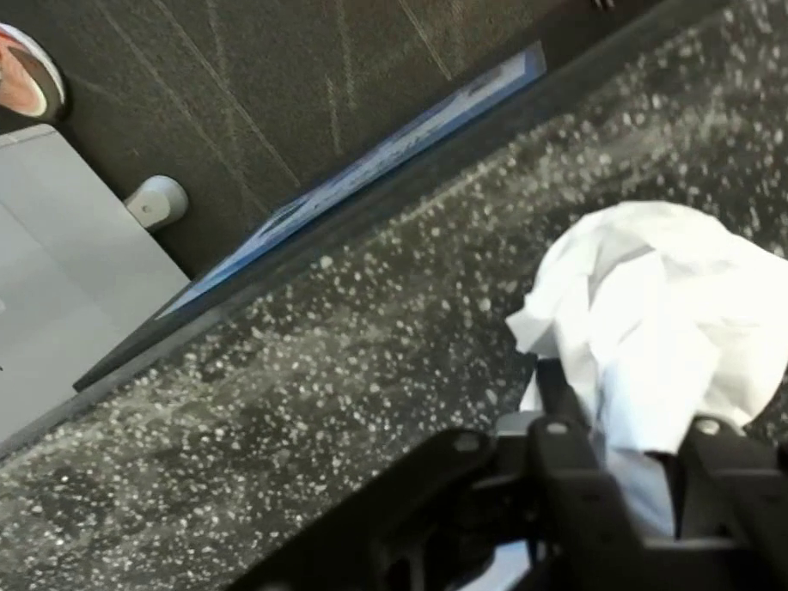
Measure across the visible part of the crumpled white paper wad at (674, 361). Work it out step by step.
Real span ≈ 6.1 cm
Endpoints: (540, 262), (752, 420)
Apparent span = √((752 − 540)² + (420 − 262)²) = 264 px
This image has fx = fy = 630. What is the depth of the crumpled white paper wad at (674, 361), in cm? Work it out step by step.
Distance from the camera = focal length × real span ÷ apparent span = 630 × 6.1 ÷ 264 = 14.6 cm
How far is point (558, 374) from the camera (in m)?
0.15
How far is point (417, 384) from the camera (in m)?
0.18
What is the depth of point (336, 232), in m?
0.17
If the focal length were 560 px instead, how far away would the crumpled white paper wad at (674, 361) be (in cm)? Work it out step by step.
Distance from the camera = focal length × real span ÷ apparent span = 560 × 6.1 ÷ 264 = 12.9 cm
